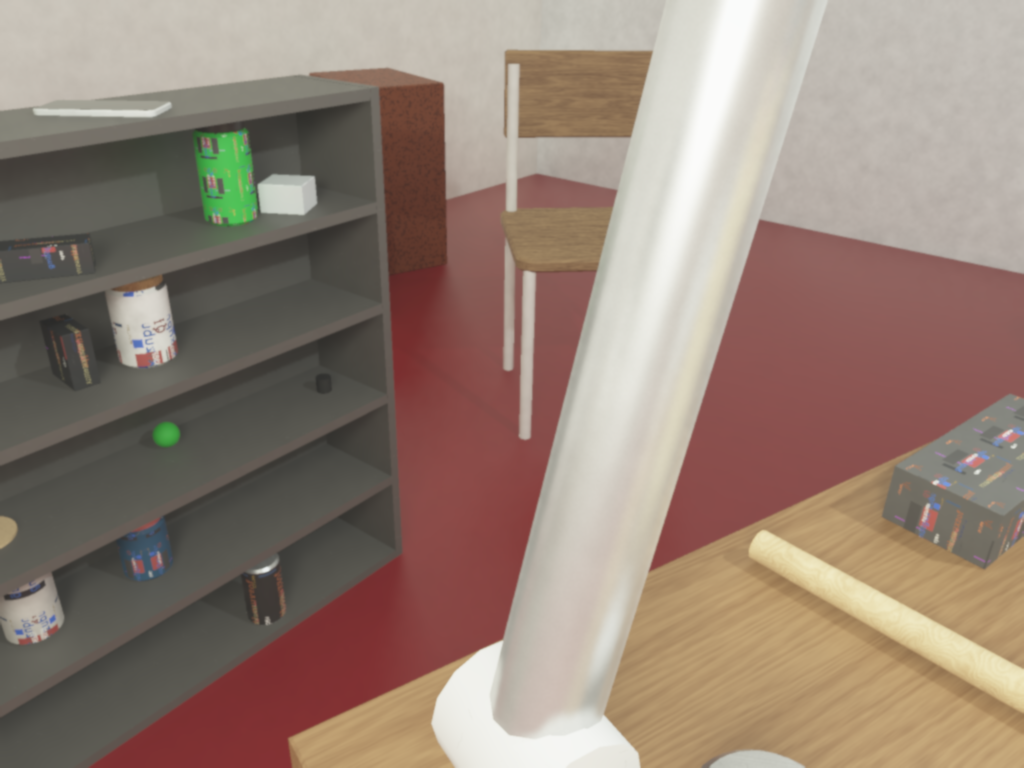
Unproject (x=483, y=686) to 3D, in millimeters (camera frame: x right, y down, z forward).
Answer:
(-13, 137, 389)

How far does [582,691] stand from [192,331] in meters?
1.125

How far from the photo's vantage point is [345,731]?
524 mm

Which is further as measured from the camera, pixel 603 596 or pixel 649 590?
pixel 649 590

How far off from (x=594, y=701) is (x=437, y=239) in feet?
9.465

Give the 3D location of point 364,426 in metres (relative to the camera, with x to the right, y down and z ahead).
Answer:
(-0.275, 0.079, 1.600)

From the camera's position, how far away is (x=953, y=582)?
2.155 feet

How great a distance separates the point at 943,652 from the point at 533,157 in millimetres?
4115

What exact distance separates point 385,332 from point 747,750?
1.170 meters

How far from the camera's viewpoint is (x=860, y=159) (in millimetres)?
3468

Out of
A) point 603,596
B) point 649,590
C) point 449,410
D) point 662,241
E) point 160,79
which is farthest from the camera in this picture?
point 160,79

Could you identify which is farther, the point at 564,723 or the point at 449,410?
the point at 449,410

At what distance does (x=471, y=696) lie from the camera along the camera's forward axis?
38.7 cm

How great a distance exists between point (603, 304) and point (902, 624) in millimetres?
409

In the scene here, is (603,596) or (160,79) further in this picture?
(160,79)

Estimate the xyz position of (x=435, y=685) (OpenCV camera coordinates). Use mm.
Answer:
(-50, 196, 557)

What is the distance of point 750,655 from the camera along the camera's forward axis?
586 mm

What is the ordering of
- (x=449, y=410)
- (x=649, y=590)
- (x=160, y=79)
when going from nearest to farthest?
(x=649, y=590)
(x=449, y=410)
(x=160, y=79)

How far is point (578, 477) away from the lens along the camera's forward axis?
32.5 cm

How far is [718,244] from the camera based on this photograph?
29.1 cm

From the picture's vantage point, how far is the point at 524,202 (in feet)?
13.127

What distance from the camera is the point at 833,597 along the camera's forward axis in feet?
2.028

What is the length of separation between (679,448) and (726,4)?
0.154m
